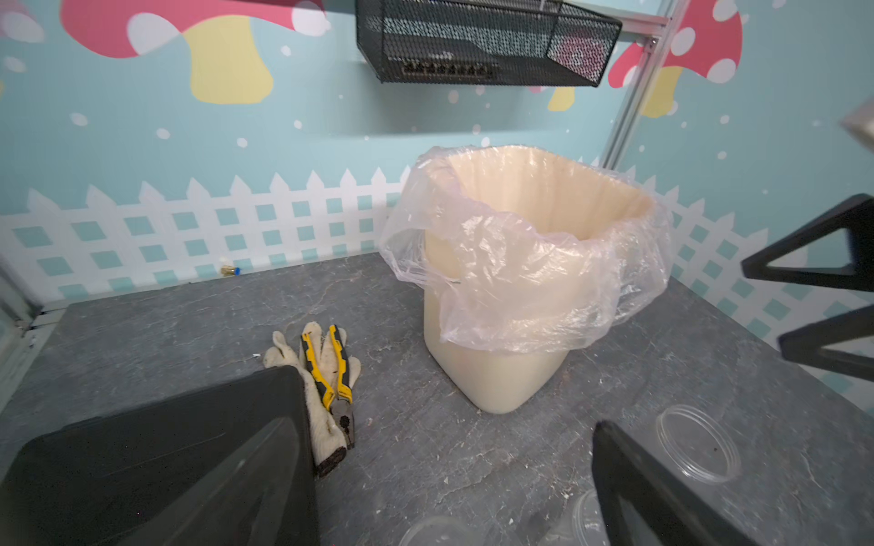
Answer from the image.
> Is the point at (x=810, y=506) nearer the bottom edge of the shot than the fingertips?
Yes
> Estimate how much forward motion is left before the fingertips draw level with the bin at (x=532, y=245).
Approx. 138 millimeters
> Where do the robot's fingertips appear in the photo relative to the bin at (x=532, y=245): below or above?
Below
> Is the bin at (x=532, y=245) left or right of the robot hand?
Right
